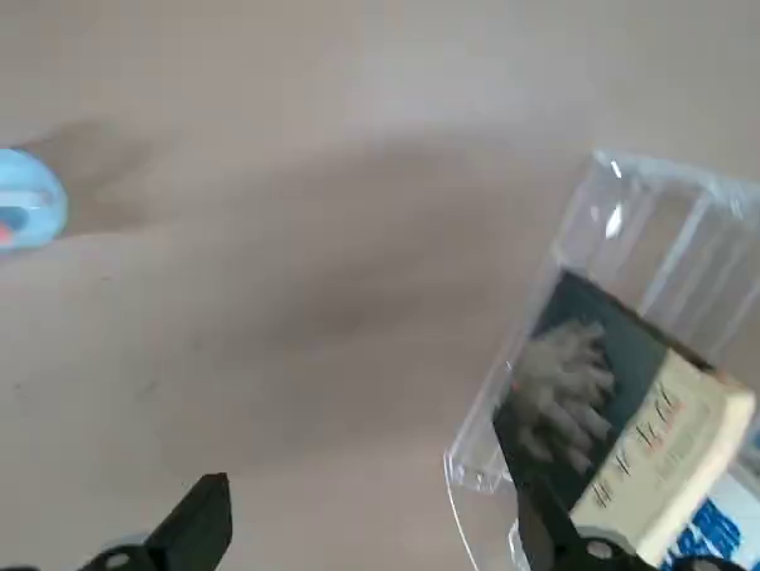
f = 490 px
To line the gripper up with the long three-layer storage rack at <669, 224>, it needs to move 226 mm to the right.
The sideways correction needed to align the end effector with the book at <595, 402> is 133 mm to the right.
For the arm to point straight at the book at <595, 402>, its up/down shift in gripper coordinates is 30 mm down.
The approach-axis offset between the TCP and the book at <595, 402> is 163 mm.
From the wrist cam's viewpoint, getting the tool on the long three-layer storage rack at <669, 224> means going up.
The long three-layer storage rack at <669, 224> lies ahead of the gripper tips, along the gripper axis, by 259 mm.
